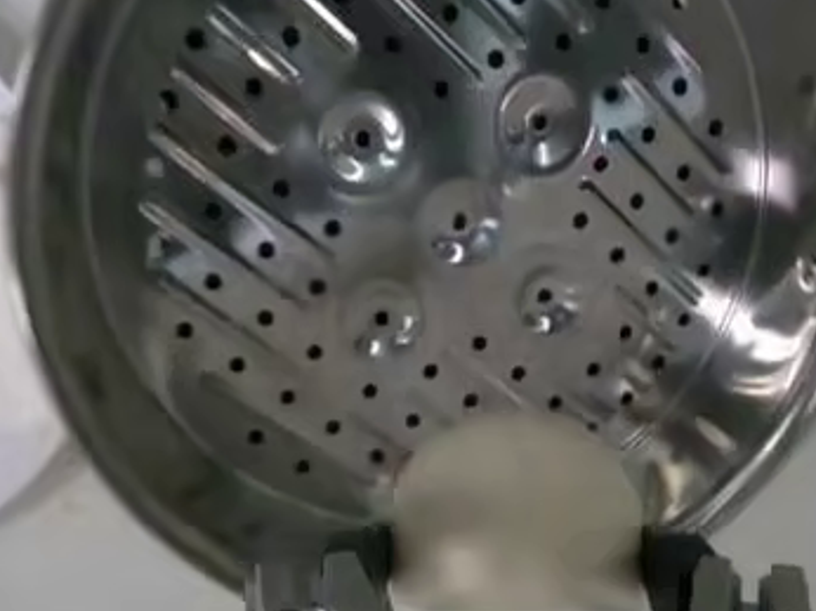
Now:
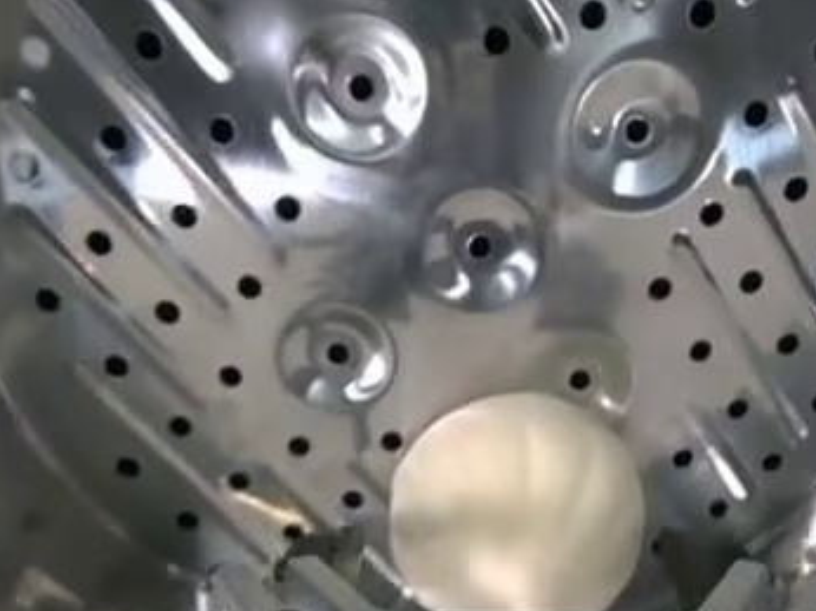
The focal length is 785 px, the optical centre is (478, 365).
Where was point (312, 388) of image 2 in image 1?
[371, 347]
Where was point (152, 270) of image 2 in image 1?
[251, 291]
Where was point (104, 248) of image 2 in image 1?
[217, 284]
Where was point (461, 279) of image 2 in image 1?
[455, 247]
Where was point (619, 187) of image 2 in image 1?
[537, 161]
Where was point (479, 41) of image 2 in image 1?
[432, 92]
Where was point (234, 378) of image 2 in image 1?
[317, 353]
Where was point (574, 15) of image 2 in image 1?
[484, 62]
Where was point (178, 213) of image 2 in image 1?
[262, 249]
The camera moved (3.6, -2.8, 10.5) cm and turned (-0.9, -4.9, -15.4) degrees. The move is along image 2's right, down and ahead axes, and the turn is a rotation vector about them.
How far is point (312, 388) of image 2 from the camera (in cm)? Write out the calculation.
In image 1: (371, 347)
Lens distortion: small
With the camera's turn undone = (371, 347) rotated by (0.9, 4.9, 15.4) degrees = (448, 316)
Disparity in x = 448 - 312 = 136 px
Pixels from centre = 448 - 478 = -30 px
Depth = (focal length · move right - pixels from centre · move ahead) / disparity = (785 · 3.6 - (-30) · 10.5) / 136 = (2826 - (-315)) / 136 = 3141 / 136 = 23.1 cm
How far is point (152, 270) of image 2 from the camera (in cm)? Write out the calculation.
In image 1: (251, 291)
Lens distortion: small
With the camera's turn undone = (251, 291) rotated by (0.9, 4.9, 15.4) degrees = (350, 232)
Disparity in x = 350 - 152 = 198 px
Pixels from centre = 350 - 478 = -128 px
Depth = (focal length · move right - pixels from centre · move ahead) / disparity = (785 · 3.6 - (-128) · 10.5) / 198 = (2826 - (-1344)) / 198 = 4170 / 198 = 21.1 cm
